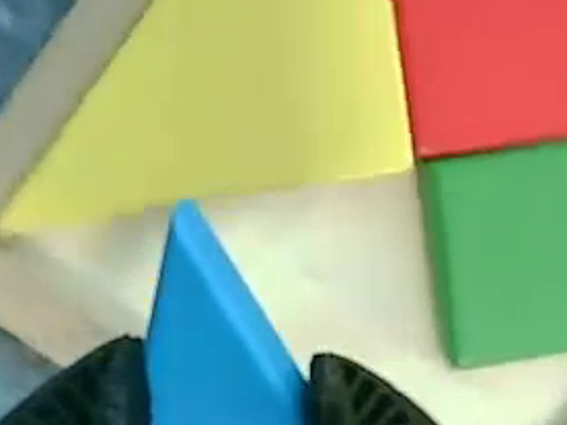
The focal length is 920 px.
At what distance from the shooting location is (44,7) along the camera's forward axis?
0.151 m

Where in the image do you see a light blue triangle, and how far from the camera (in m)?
(206, 372), 0.114 m

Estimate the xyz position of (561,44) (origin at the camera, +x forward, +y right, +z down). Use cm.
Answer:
(14.7, 4.4, -2.7)

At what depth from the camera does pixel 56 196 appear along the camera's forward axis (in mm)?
146

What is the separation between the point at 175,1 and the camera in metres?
0.143

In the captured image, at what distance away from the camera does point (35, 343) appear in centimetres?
15.4

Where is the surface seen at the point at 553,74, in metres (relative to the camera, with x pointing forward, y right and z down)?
(0.148, 0.043, -0.022)

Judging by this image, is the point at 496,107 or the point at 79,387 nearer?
the point at 79,387

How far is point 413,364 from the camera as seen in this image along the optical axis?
16.3 cm

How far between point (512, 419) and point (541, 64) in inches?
2.44

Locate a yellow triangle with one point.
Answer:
[233, 56]

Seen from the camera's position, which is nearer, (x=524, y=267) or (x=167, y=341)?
(x=167, y=341)

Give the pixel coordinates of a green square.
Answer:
[535, 245]

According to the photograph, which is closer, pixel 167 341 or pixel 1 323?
pixel 167 341

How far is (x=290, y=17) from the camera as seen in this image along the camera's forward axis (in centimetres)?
14.5

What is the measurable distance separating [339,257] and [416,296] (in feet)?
0.049

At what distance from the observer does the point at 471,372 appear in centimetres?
16.3

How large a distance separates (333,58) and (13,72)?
53 millimetres

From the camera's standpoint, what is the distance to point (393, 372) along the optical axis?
0.163 metres

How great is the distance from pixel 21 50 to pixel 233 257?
0.162 feet
